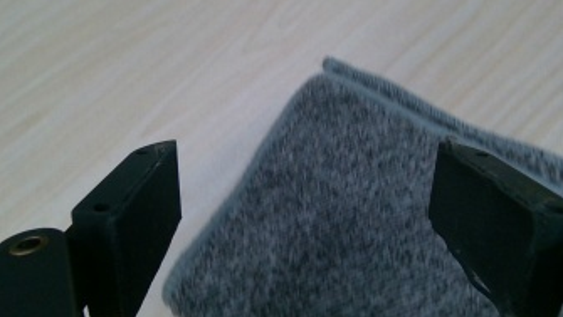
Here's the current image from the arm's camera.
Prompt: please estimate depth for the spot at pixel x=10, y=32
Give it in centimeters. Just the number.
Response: 23.2

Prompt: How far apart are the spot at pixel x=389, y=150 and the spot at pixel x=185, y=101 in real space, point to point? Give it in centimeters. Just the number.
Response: 11.1

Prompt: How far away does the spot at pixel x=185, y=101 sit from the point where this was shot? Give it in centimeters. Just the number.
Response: 20.1

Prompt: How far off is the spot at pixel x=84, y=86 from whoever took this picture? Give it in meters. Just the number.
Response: 0.211

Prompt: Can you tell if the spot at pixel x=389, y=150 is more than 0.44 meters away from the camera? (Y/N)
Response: N.

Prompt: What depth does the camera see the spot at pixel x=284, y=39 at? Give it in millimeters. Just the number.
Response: 208

